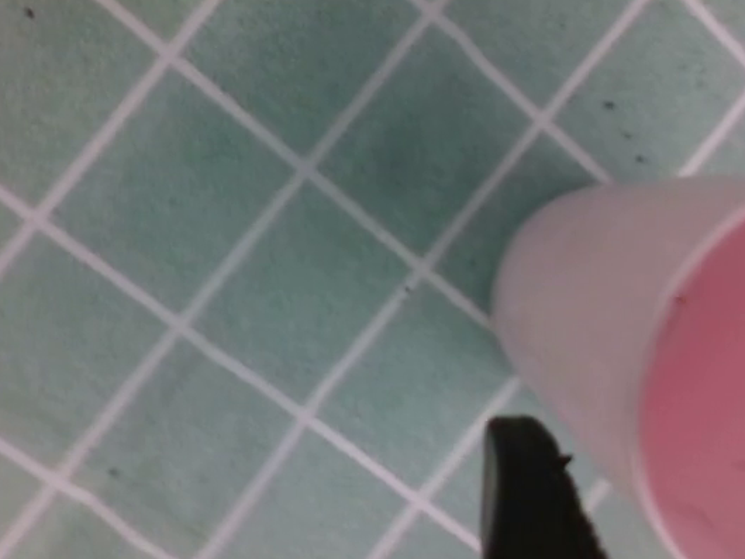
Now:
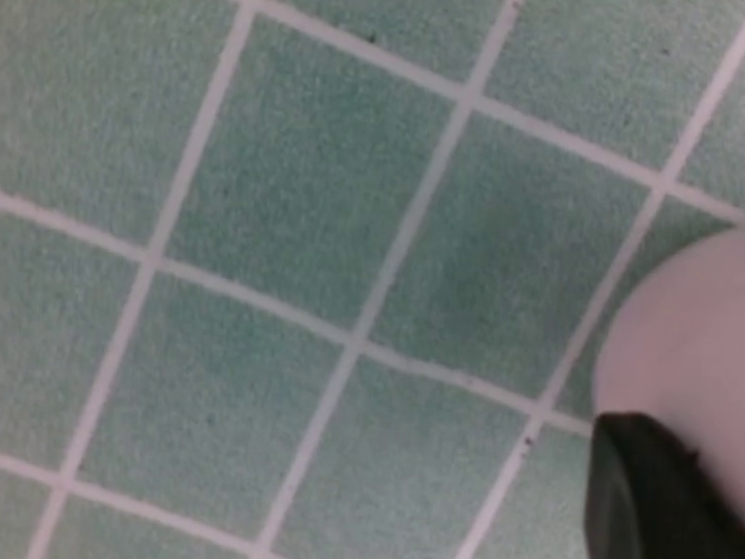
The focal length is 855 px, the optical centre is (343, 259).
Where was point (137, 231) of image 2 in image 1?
[166, 29]
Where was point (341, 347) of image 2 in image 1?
[294, 169]
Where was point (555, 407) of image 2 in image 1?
[434, 269]
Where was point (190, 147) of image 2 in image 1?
out of view
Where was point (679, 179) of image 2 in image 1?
[552, 120]
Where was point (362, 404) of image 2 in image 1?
[294, 223]
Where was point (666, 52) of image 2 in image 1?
[563, 27]
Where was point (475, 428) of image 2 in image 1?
[371, 267]
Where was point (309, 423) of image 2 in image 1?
[249, 226]
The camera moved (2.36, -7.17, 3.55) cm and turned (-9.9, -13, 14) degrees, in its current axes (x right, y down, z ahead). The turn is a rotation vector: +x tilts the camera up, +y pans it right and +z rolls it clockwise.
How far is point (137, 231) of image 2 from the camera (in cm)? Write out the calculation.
In image 1: (166, 29)
Lens distortion: small
With the camera's turn undone = (166, 29) rotated by (9.9, 13, -14) degrees = (286, -100)
Shift in y = -100 - 231 = -331 px
Pixels from centre = -100 - 259 = -359 px
Depth = (focal length · move down - pixels from centre · move ahead) / shift = (855 · (-7.17) - (-359) · 3.55) / (-331) = (-6130.35 - (-1274.45)) / (-331) = -4855.9 / (-331) = 14.7 cm
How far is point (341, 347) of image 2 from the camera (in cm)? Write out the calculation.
In image 1: (294, 169)
Lens distortion: small
With the camera's turn undone = (294, 169) rotated by (9.9, 13, -14) degrees = (449, 6)
Shift in y = 6 - 347 = -341 px
Pixels from centre = 6 - 259 = -253 px
Depth = (focal length · move down - pixels from centre · move ahead) / shift = (855 · (-7.17) - (-253) · 3.55) / (-341) = (-6130.35 - (-898.15)) / (-341) = -5232.2 / (-341) = 15.3 cm
